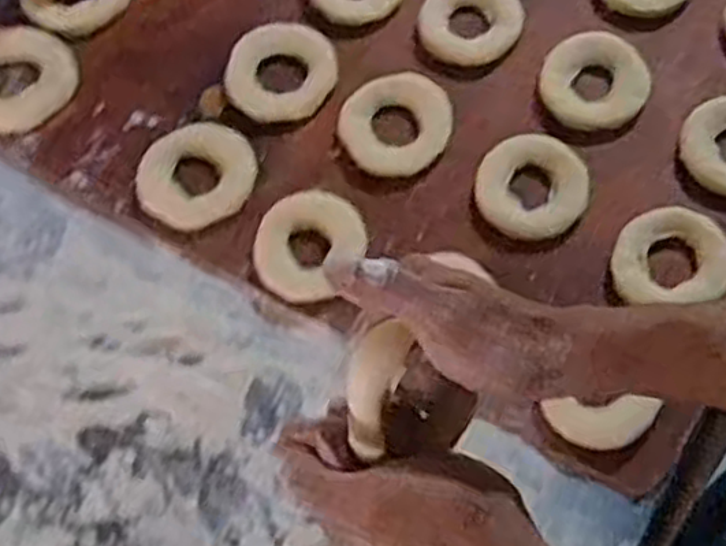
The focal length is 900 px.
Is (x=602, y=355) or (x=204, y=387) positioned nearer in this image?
(x=602, y=355)

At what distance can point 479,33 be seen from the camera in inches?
26.22

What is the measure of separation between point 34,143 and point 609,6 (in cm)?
42.9

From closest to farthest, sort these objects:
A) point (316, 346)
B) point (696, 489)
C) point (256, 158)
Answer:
1. point (696, 489)
2. point (316, 346)
3. point (256, 158)

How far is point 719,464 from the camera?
1.691 ft

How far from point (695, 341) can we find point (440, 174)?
0.257m

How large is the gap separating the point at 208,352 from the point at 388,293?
9.24 inches

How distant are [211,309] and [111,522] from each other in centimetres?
14.0

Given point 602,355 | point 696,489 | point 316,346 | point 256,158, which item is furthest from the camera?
point 256,158

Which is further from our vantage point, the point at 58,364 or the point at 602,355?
the point at 58,364

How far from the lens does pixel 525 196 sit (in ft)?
1.976

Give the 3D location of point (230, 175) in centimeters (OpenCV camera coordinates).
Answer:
(-9.1, -6.8, 63.2)

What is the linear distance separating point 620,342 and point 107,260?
1.177ft

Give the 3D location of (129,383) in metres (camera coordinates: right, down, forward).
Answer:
(-0.146, 0.069, 0.586)

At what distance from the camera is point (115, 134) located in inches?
25.80

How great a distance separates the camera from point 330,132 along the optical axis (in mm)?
648

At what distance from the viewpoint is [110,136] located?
65.5 centimetres

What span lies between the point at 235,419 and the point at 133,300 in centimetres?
10.9

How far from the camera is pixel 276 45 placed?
0.660 metres

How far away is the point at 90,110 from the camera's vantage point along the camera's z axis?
0.663m

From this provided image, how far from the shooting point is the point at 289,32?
66.0cm

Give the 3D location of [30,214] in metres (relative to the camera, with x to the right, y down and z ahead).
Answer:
(-0.224, -0.041, 0.635)

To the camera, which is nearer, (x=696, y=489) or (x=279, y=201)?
(x=696, y=489)
